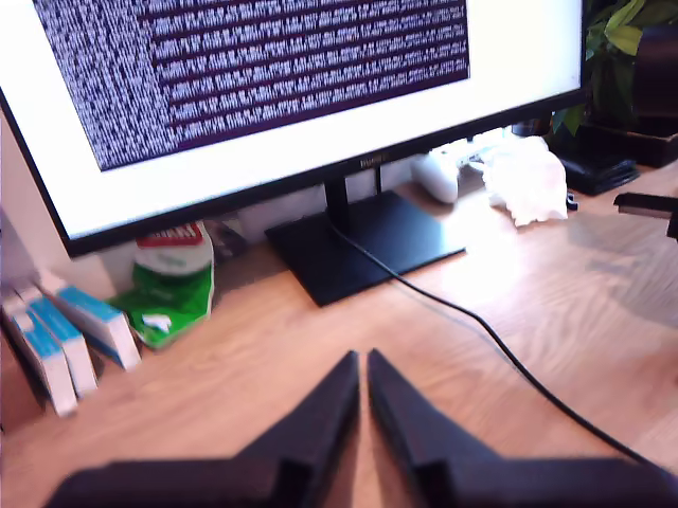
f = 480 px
Looking through the camera, the point at (86, 175) is about 14.8 inches away.
The point at (325, 177) sits 18.3 inches from the camera.
The point at (202, 98) sits 15.2 inches from the camera.
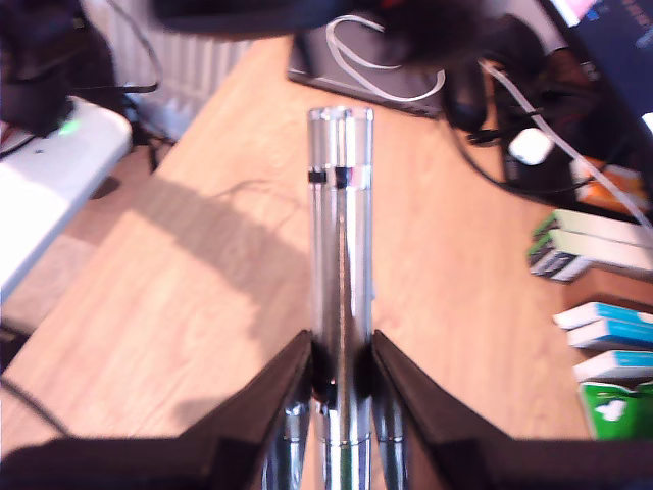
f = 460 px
Looking through the camera, the point at (79, 376) is about 14.1 inches away.
The point at (432, 66) sits 6.3 inches from the camera.
The point at (605, 345) sits 19.4 inches from the camera.
